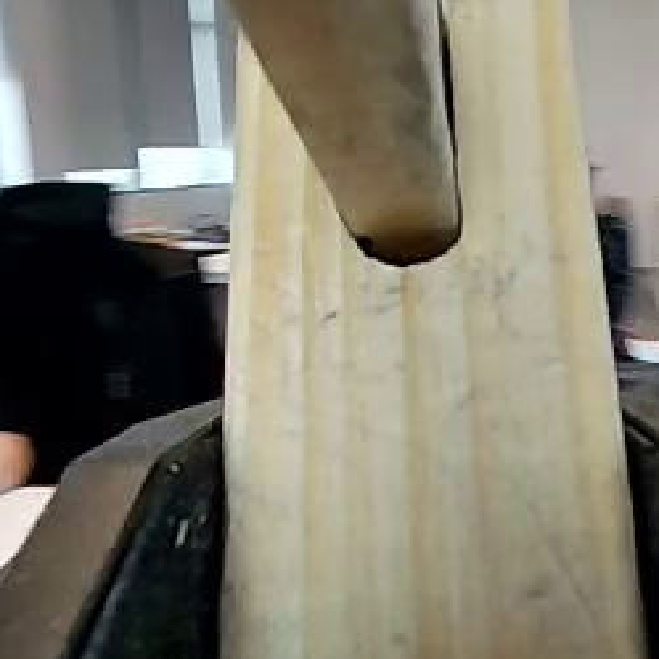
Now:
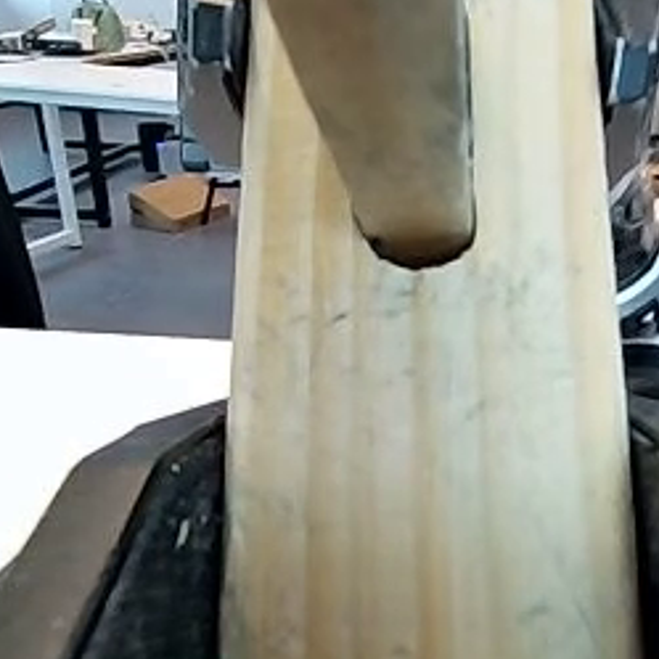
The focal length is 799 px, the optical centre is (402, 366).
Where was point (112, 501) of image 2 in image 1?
on the gripper
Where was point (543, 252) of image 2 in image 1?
moved
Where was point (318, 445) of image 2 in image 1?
moved
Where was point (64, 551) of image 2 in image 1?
on the gripper
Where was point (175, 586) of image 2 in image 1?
on the gripper
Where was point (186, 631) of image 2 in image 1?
on the gripper
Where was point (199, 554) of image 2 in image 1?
on the gripper
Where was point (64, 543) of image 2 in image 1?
on the gripper
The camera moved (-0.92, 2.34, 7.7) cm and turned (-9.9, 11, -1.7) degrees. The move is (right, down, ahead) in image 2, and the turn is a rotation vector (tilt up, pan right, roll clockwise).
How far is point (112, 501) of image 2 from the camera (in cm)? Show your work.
In image 1: it moves with the camera, so can't triangulate
Estimated depth: about 7.0 cm
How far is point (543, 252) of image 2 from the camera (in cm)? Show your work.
In image 1: it moved, so can't triangulate
Estimated depth: about 8.1 cm
